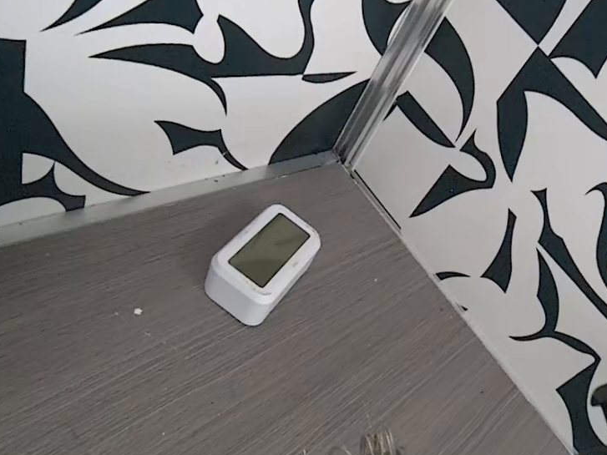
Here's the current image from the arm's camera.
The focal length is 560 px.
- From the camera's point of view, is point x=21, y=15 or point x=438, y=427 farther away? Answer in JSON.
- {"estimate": "point x=438, y=427"}
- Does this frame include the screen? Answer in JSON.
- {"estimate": true}
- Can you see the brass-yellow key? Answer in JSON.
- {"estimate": false}
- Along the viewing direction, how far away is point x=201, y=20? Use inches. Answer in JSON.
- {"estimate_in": 22.9}
